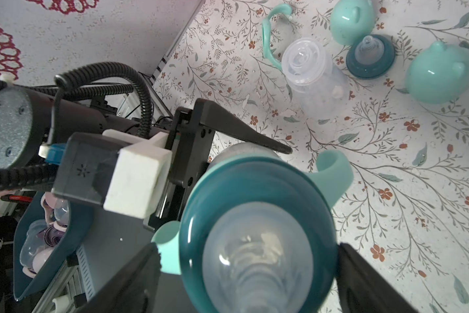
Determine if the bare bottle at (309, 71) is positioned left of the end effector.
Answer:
Nope
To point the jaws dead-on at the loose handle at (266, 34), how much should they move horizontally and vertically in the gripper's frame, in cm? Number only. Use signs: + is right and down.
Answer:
[3.2, -5.6]
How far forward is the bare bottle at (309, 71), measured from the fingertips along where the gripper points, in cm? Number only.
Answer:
19.4
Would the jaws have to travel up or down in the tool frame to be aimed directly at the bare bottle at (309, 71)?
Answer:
up
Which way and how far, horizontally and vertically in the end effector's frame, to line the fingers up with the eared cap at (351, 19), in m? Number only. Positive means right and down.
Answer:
[0.157, -0.079]
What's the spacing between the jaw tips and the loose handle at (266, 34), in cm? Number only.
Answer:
37.3
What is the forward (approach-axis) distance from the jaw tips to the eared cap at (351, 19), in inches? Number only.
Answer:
12.4
